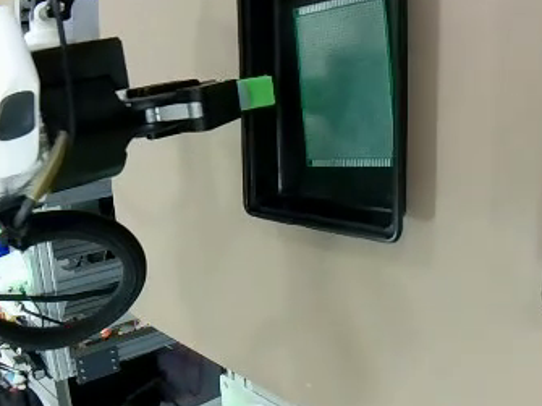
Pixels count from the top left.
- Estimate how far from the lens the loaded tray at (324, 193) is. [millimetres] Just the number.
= 436
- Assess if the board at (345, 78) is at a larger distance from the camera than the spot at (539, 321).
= yes
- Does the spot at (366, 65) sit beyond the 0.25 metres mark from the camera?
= yes
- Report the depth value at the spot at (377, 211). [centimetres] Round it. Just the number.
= 40
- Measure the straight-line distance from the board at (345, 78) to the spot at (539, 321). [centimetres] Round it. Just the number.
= 21
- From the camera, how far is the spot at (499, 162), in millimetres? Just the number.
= 323
